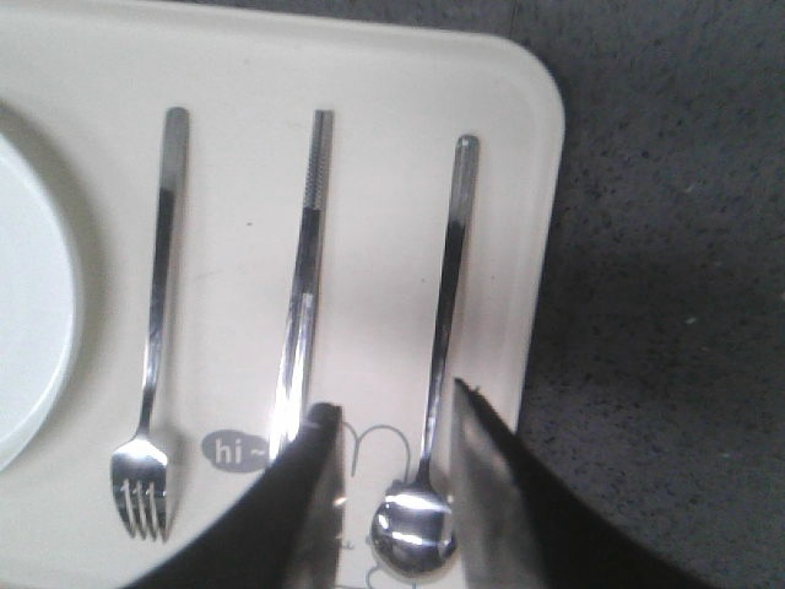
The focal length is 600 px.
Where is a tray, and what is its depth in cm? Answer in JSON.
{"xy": [93, 73], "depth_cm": 25.9}
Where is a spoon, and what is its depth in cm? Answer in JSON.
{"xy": [412, 536], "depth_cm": 25.0}
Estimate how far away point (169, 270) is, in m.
0.259
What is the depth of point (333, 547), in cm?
10.3
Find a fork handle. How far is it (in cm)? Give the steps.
Location: (176, 131)
Opposite edges: (152, 405), (178, 107)
Apparent size = √((178 − 152)² + (405 − 107)²) = 299 px
Real size ≈ 12.6 cm
Distance = focal length × real size ÷ apparent size = 600 × 12.6 ÷ 299 = 25.3 cm
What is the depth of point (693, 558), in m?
0.242
